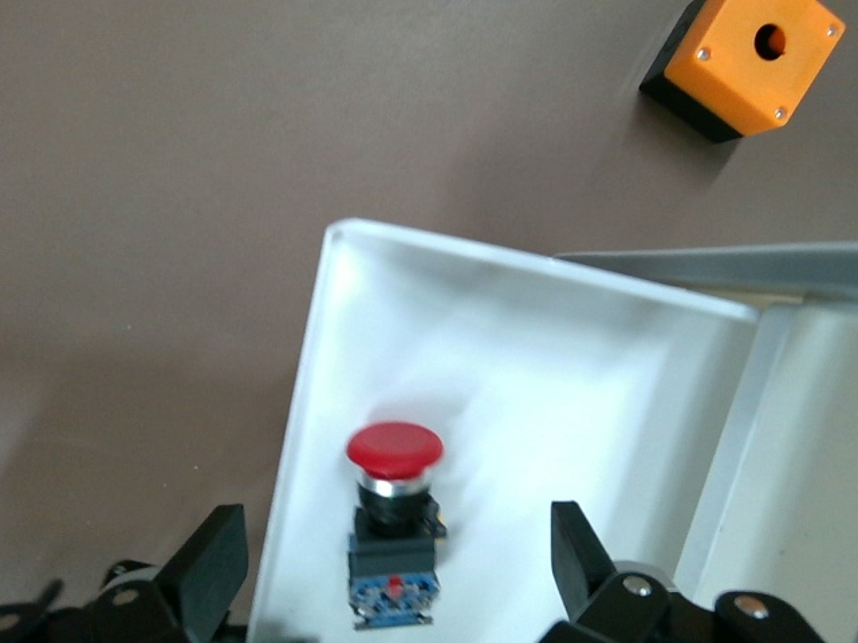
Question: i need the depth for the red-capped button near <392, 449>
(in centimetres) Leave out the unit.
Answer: 20.7

